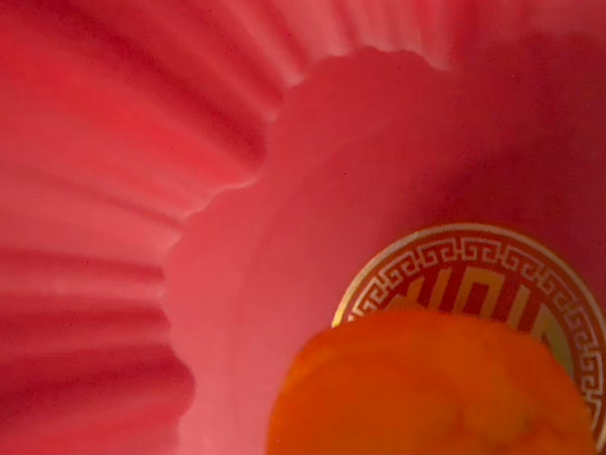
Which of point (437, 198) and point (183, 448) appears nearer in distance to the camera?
point (437, 198)

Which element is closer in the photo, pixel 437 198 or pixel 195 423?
pixel 437 198

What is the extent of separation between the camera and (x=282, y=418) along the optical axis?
79 mm

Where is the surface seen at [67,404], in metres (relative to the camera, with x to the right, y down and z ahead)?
(-0.046, 0.033, 0.133)

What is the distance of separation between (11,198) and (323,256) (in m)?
0.060

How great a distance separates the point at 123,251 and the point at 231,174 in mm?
27

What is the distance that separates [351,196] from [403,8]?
1.47 inches

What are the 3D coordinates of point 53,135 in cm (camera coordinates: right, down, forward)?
(-4.4, -1.7, 11.2)

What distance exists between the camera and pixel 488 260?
10.9 cm

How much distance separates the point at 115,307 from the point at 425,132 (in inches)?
2.90

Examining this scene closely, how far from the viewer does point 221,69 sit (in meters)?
0.110

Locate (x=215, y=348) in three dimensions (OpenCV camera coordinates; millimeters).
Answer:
(-17, 23, 131)

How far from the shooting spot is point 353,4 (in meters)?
0.103

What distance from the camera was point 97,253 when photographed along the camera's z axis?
0.125 meters

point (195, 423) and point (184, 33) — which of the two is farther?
point (195, 423)

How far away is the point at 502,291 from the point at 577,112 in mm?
37

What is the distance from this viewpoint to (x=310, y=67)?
0.369 ft

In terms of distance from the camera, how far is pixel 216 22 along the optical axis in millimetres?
105

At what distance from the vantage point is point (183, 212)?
12.5 cm

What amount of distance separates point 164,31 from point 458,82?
56 mm

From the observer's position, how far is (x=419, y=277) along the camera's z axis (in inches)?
4.49
